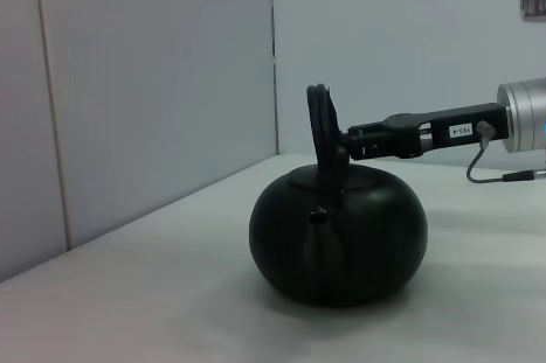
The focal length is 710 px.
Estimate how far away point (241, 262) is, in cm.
60.7
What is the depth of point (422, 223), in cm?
51.5
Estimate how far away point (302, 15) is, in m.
0.929
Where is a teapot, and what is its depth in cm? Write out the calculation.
Location: (338, 227)
Endpoints: (258, 268), (377, 169)
Span in the image = sqrt((377 - 258)^2 + (268 - 169)^2) = 155 px
Actual span ≈ 11.2 cm
Distance from the camera = focal length * actual span / span in the image = 710 * 11.2 / 155 = 51.3 cm
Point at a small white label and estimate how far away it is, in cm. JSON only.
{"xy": [457, 130], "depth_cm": 52.2}
